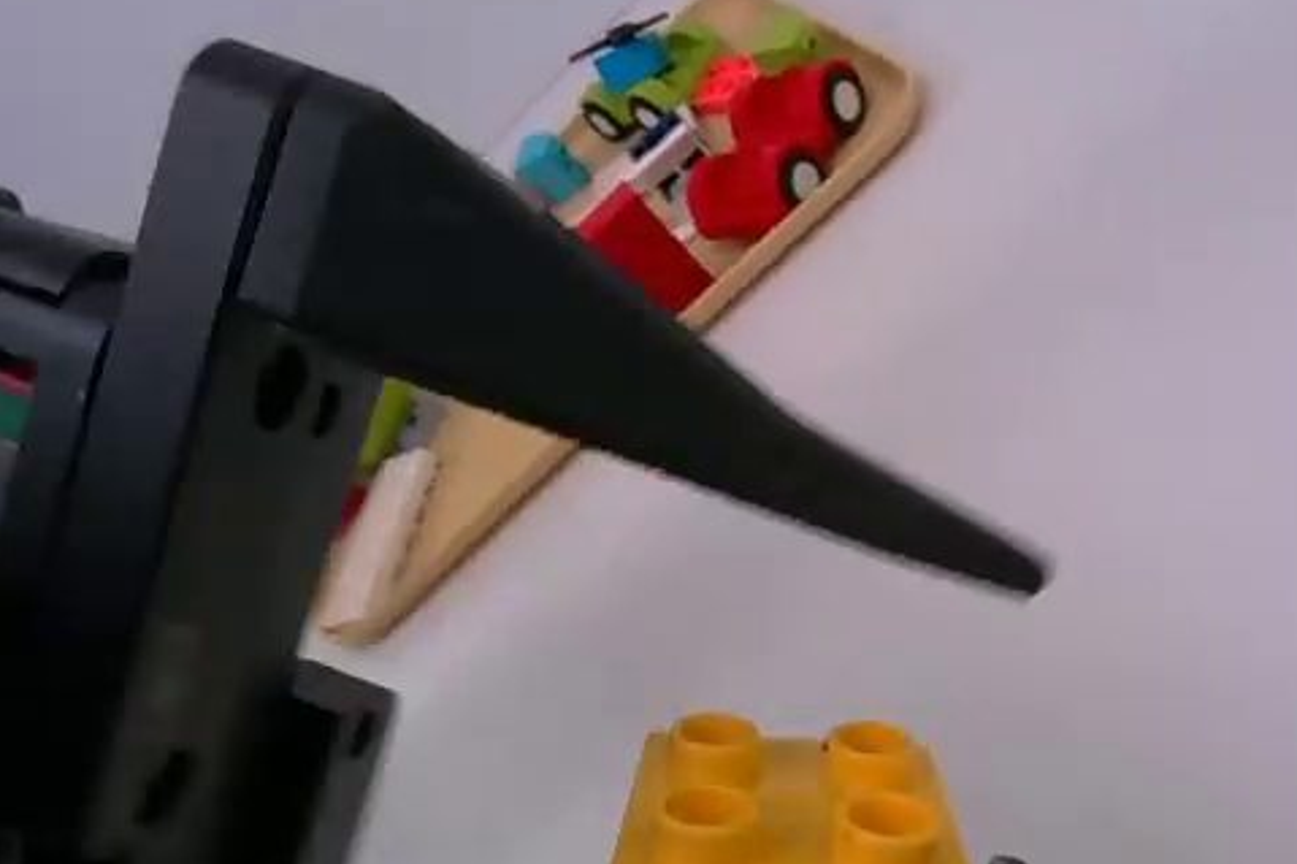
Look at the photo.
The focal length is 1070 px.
### How wide do my fingers need to spread to hold the car at column 794, row 117?
The car at column 794, row 117: about 9 centimetres.

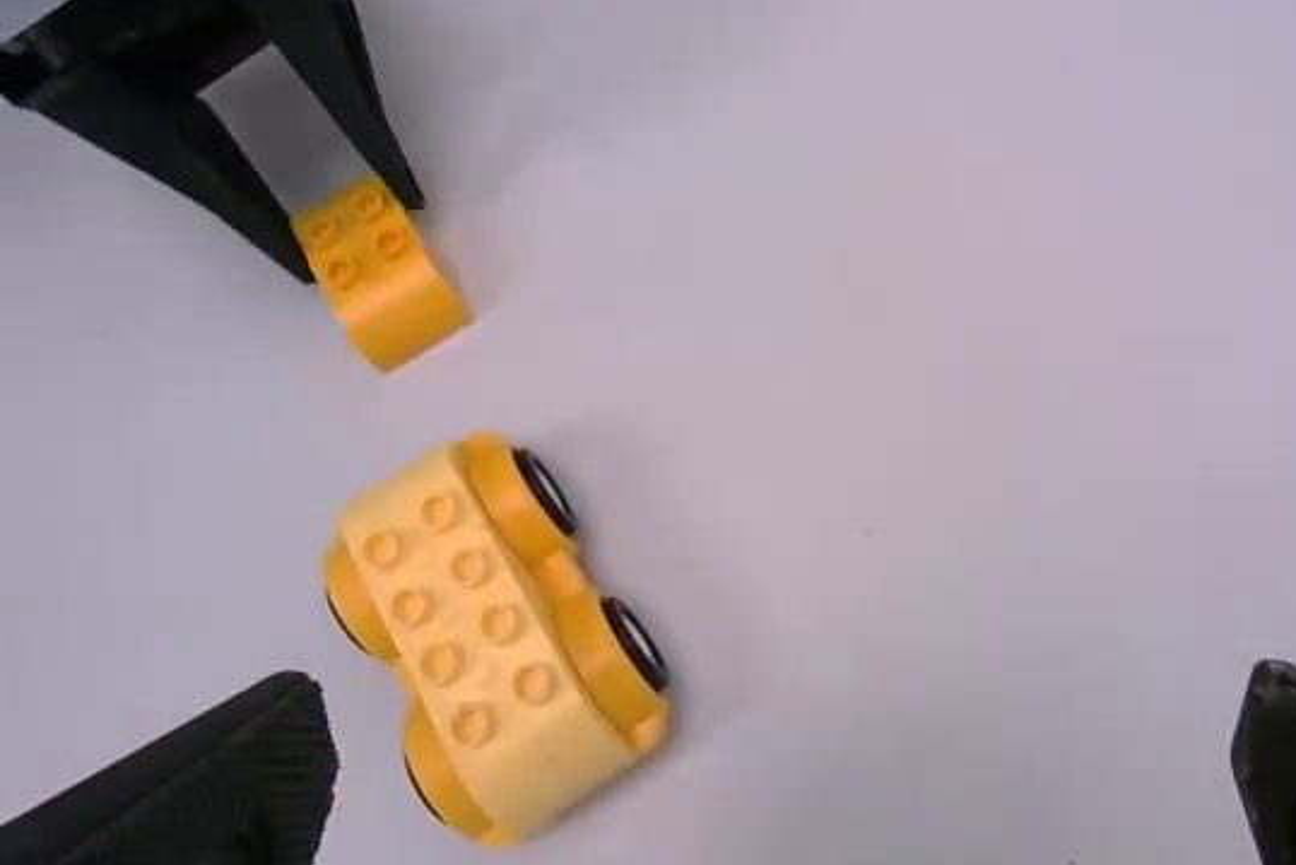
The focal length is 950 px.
### How wide do my fingers need to spread to hold the yellow block at column 393, row 302?
The yellow block at column 393, row 302: about 3 centimetres.

